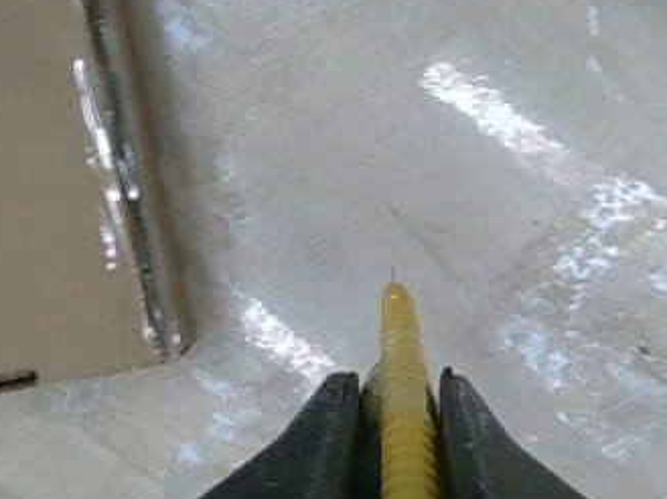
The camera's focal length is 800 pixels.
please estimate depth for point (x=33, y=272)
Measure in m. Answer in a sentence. Looking through the camera, point (x=33, y=272) is about 0.250 metres away.
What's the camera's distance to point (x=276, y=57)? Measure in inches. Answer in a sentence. Relative to the camera, point (x=276, y=57) sits at a depth of 10.5 inches.
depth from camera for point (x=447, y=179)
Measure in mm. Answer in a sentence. The distance from the camera to point (x=447, y=179) is 264 millimetres.
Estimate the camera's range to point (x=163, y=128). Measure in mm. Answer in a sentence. In camera coordinates, point (x=163, y=128) has a depth of 275 millimetres.
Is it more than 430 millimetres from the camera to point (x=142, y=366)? no
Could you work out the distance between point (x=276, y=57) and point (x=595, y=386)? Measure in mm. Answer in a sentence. Point (x=595, y=386) lies at a distance from point (x=276, y=57) of about 153 millimetres.
